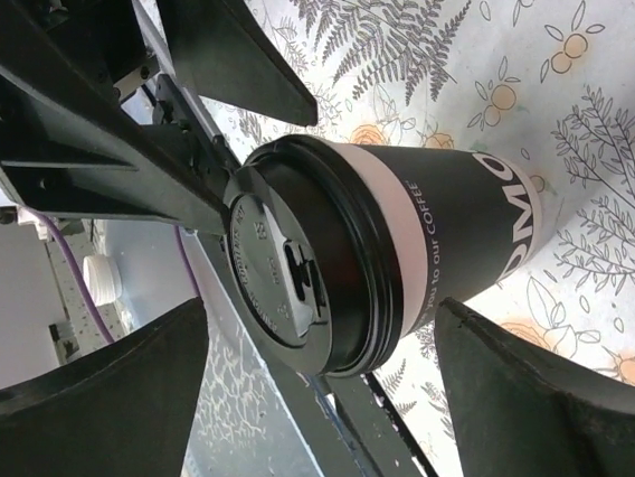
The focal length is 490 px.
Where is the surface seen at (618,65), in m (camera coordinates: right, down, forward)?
(0.116, -0.066, 0.184)

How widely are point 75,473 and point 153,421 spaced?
32mm

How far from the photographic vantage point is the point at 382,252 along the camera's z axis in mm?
145

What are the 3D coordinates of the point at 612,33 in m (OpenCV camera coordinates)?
(0.113, -0.079, 0.184)

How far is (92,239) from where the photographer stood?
1.022 meters

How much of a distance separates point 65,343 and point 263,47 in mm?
2412

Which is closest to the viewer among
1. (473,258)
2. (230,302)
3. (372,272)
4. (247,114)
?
(372,272)

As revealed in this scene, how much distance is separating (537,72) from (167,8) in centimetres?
16.1

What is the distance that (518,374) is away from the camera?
84mm

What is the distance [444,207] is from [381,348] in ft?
0.175

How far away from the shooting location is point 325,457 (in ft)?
1.315

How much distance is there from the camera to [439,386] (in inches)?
11.36

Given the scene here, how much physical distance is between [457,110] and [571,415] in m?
0.204

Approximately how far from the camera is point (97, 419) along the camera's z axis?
77 millimetres

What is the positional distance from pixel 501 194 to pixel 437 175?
36 millimetres

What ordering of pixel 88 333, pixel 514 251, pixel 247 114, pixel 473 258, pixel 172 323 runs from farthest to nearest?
pixel 88 333 > pixel 247 114 > pixel 514 251 > pixel 473 258 > pixel 172 323

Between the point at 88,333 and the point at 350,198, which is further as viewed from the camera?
the point at 88,333

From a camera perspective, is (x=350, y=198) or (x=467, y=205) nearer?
(x=350, y=198)

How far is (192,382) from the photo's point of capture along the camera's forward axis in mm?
130

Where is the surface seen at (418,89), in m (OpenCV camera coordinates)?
(0.055, -0.081, 0.264)

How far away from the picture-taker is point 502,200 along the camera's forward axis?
19.4 centimetres

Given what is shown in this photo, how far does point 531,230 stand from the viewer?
0.208 m

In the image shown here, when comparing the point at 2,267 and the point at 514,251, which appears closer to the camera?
the point at 514,251
